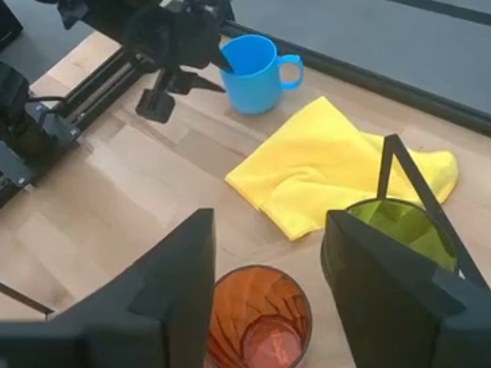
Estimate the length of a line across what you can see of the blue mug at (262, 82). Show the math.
True size ≈ 11.1 cm
Endpoints: (262, 36), (262, 112)
Size in pixels = 112 − 36 = 76 px
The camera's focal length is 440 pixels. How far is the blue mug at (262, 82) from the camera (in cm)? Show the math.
Depth = focal length × true size / size in pixels = 440 × 11.1 / 76 = 64.3 cm
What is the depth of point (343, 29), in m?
2.16
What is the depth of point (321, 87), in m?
0.69
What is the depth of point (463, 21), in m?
2.00
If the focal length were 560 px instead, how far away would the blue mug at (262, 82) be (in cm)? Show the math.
Depth = focal length × true size / size in pixels = 560 × 11.1 / 76 = 81.8 cm
